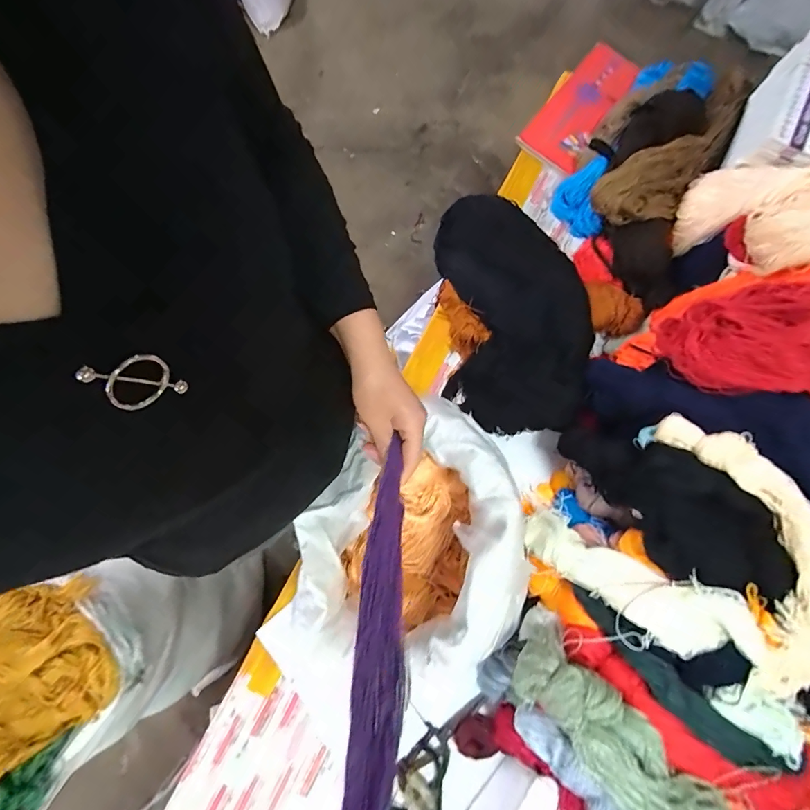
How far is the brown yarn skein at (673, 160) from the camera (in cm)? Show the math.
Endpoints: (736, 71), (612, 224)
Physical size ≈ 36.9 cm
Apparent size = sqrt((736 - 612)^2 + (224 - 71)^2) = 197 px
Focal length ≈ 430 px
Distance = focal length * physical size / apparent size = 430 * 36.9 / 197 = 80.5 cm
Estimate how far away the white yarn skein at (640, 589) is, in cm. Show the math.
Endpoints: (525, 544), (766, 650)
Physical size ≈ 37.2 cm
Apparent size = sqrt((766 - 525)^2 + (650 - 544)^2) = 263 px
Distance = focal length * physical size / apparent size = 430 * 37.2 / 263 = 60.8 cm
